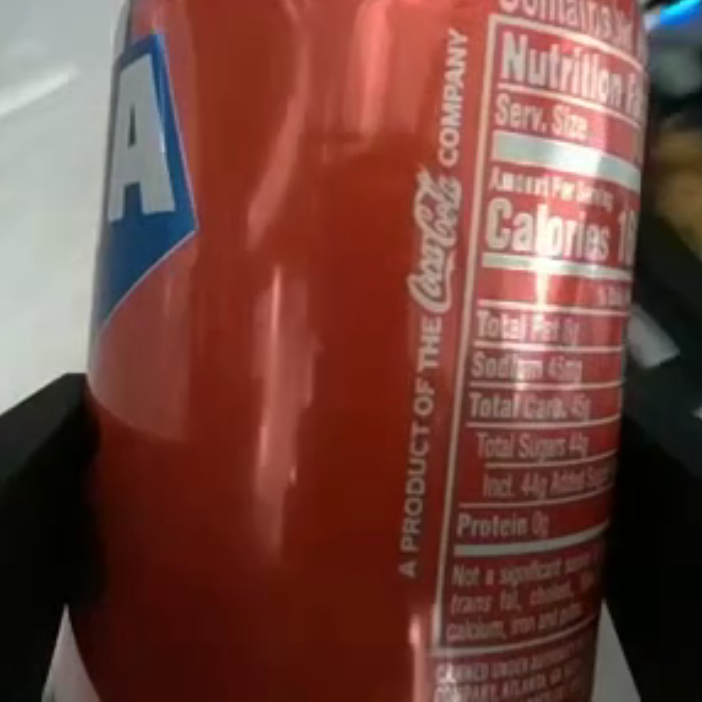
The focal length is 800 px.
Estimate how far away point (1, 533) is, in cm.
7.0
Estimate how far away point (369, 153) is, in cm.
7.4
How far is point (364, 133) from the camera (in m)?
0.07
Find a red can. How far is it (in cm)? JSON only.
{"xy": [384, 79], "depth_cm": 7.4}
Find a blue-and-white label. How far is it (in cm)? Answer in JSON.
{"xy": [148, 209], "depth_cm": 8.4}
